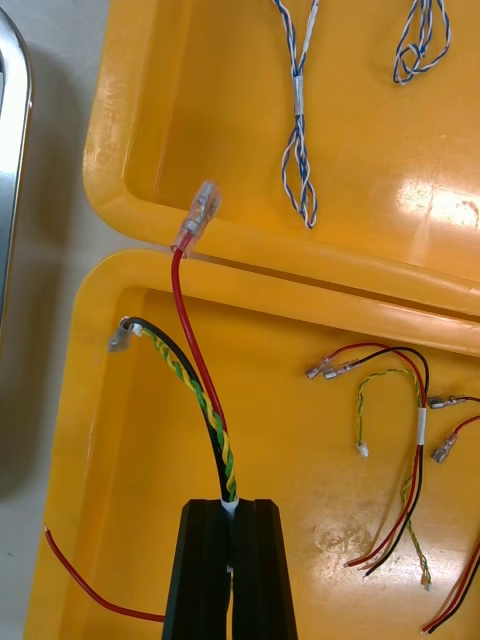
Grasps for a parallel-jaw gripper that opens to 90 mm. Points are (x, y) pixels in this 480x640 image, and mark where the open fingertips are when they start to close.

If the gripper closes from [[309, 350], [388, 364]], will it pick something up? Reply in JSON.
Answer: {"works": false, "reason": "slips"}

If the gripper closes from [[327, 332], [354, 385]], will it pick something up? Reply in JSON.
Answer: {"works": true}

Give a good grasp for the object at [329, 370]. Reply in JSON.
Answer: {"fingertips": [[336, 335], [351, 384]]}

